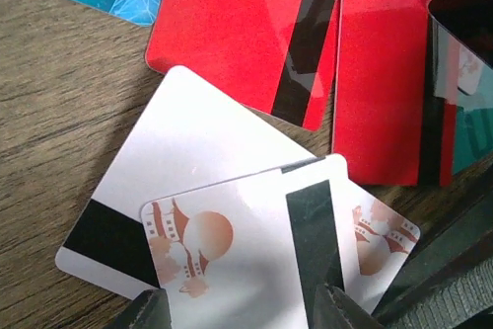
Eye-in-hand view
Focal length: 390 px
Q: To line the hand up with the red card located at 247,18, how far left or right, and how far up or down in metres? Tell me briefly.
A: Needs 0.002 metres right and 0.065 metres up to point at the red card located at 247,18.
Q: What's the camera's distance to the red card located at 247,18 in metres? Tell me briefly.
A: Its depth is about 0.103 metres.
